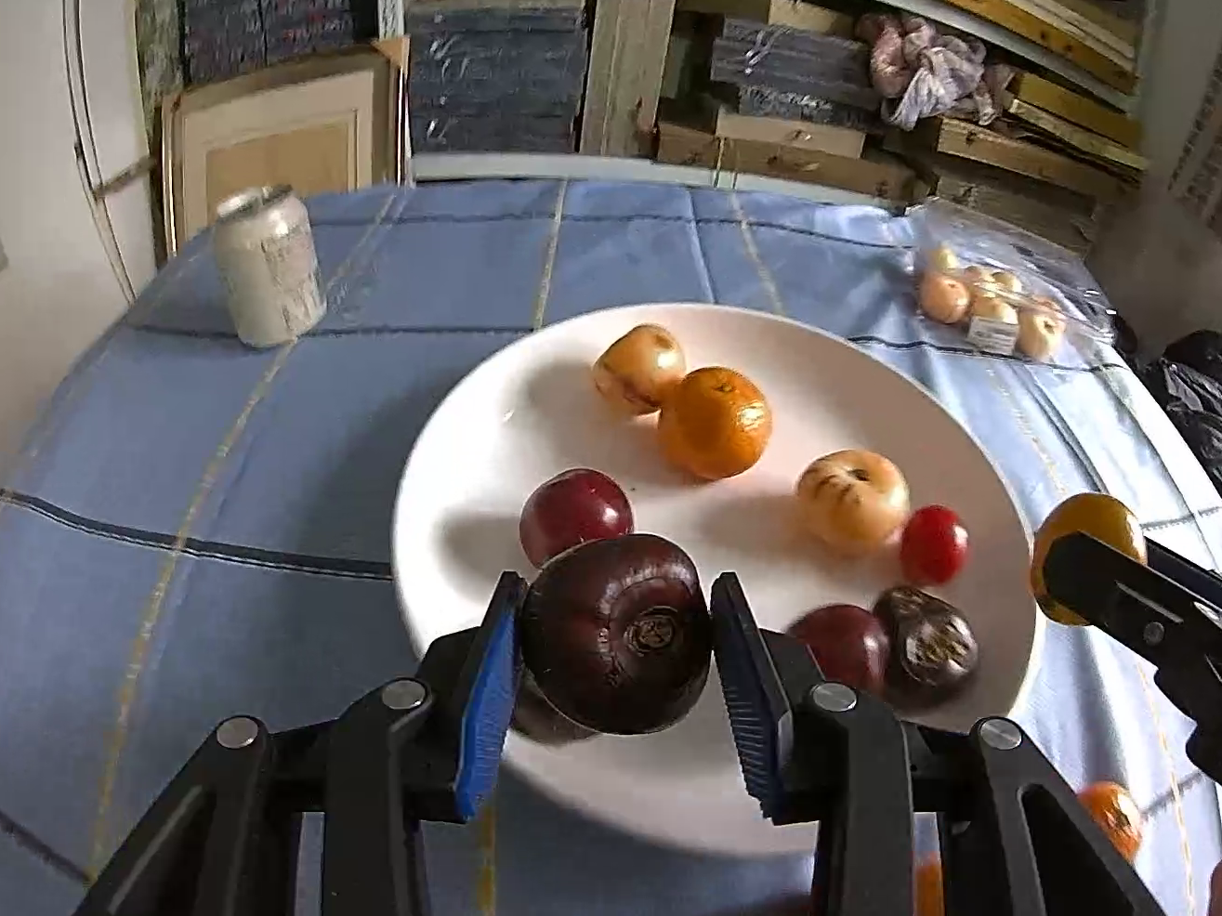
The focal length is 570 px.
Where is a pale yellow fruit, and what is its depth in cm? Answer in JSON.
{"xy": [639, 371], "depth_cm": 23.8}
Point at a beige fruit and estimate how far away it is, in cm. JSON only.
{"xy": [853, 501], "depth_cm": 20.0}
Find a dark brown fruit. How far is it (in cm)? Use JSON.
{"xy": [927, 647], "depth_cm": 16.5}
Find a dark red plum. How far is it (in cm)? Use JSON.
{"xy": [574, 515], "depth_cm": 18.5}
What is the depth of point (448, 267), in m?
0.376
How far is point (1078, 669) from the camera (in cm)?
18.6
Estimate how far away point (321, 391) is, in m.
0.278
